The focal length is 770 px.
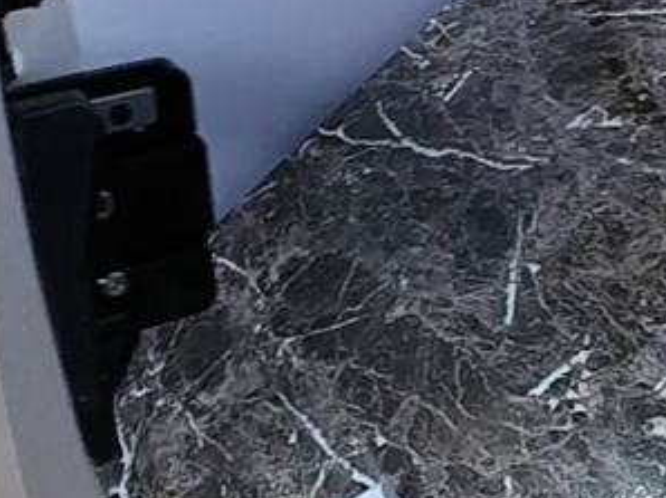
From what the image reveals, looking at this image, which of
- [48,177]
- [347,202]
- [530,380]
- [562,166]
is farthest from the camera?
[347,202]

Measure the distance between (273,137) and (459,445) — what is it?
1.513 feet

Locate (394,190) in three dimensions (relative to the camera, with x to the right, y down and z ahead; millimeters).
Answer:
(48, -46, 601)

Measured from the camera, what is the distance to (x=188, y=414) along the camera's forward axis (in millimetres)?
573

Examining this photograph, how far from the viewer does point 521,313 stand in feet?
1.45

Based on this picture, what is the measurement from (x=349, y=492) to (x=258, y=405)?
124 millimetres

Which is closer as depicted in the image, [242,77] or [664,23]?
[664,23]

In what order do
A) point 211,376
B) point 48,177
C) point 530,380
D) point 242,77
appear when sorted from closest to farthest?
1. point 48,177
2. point 530,380
3. point 211,376
4. point 242,77

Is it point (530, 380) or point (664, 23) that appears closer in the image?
point (530, 380)

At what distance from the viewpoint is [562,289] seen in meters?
0.44

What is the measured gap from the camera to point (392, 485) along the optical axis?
1.364ft

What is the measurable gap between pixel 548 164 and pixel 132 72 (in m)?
0.38

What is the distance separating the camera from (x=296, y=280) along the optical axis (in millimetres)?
605

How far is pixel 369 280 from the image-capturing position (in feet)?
1.80

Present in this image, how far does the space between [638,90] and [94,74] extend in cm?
42.5

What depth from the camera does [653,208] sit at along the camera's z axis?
0.43 meters

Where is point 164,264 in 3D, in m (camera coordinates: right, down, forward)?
(-0.047, 0.004, 0.210)

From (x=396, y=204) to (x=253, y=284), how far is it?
14.0 cm

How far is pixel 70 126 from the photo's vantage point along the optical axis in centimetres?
16.5

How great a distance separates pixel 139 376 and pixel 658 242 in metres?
0.45

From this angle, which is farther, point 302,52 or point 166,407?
point 302,52

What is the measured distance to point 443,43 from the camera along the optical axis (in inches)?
27.87

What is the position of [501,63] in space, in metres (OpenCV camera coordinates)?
(0.143, -0.156, 0.626)
